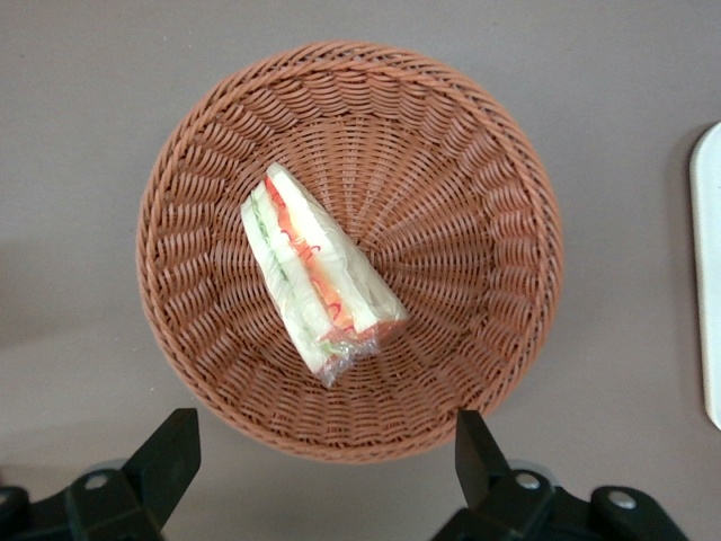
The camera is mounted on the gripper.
Query: How wide does the basket measure? Use cm.
Result: 28.8 cm
Query: Compute the norm of the vector from the basket at (407,151) to the plastic-wrapped white wedge at (339,310). Use cm.
Result: 14.7 cm
Query: Report the depth value at the basket. Use cm.
Result: 32.1 cm
Query: Looking at this photo, what's the depth of the plastic-wrapped white wedge at (339,310)? Use cm.
Result: 23.4 cm
